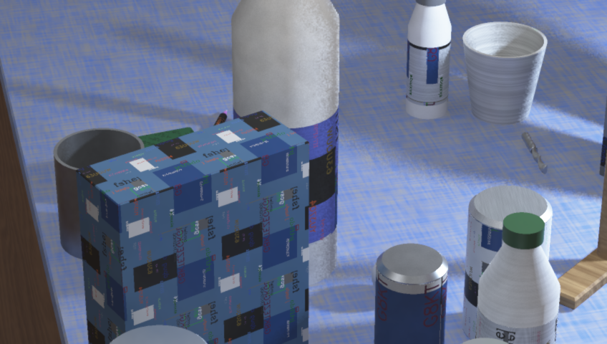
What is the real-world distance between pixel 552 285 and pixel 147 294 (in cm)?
29.4

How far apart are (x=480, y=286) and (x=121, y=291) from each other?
261 millimetres

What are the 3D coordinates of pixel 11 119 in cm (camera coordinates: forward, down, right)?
(180.6, -5.3, -29.6)

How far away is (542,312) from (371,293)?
258 millimetres

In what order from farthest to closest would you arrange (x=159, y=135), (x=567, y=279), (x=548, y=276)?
(x=159, y=135), (x=567, y=279), (x=548, y=276)

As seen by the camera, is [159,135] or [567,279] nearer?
[567,279]

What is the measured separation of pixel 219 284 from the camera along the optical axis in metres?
1.322

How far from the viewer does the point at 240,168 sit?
1.286m

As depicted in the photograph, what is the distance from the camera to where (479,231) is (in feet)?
4.568

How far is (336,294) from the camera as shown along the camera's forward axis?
1.512 meters

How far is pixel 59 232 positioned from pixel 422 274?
0.419 meters

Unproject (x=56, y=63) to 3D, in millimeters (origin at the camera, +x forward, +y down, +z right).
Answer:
(1896, -116, -263)

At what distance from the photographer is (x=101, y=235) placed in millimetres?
1273

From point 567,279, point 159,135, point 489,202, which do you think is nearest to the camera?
point 489,202

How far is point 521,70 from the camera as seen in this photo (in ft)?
5.701

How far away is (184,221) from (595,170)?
559mm

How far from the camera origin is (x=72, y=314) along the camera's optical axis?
4.876ft

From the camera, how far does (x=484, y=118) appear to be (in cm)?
178.0

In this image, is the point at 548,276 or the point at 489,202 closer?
the point at 548,276

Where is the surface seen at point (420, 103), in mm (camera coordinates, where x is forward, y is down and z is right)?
(1779, -68, 117)

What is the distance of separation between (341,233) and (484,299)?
1.059 ft

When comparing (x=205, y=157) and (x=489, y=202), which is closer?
(x=205, y=157)

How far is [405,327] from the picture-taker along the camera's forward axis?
1.310 meters
